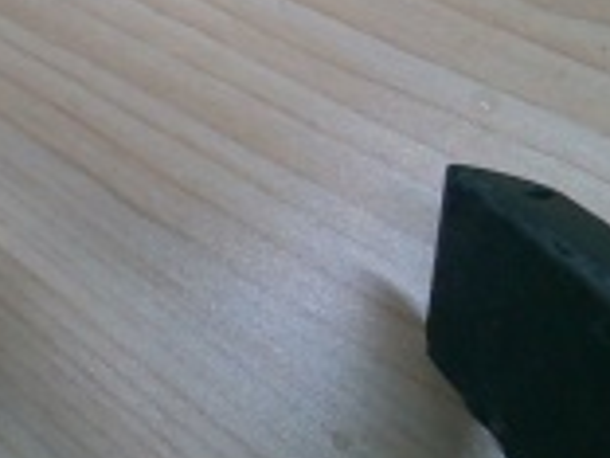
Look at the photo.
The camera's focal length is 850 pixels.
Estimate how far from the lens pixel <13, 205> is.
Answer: Roughly 0.110 meters from the viewpoint.
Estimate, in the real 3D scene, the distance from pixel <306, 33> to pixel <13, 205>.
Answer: roughly 0.053 meters
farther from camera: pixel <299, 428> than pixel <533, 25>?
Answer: no
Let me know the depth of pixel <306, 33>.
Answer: It's roughly 0.133 meters from the lens.
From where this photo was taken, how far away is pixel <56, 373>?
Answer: The depth is 0.101 meters.
